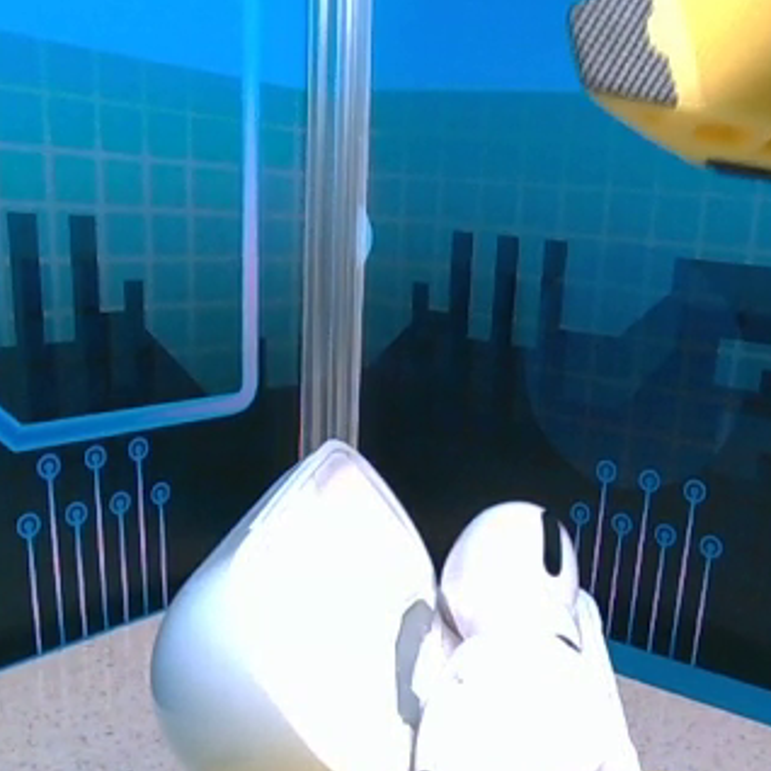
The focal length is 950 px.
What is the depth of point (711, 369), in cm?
67.4
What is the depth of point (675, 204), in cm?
66.4
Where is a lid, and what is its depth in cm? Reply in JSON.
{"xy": [289, 641], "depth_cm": 6.7}
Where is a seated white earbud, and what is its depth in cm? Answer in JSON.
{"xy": [510, 573], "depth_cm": 9.5}
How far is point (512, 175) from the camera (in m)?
0.729
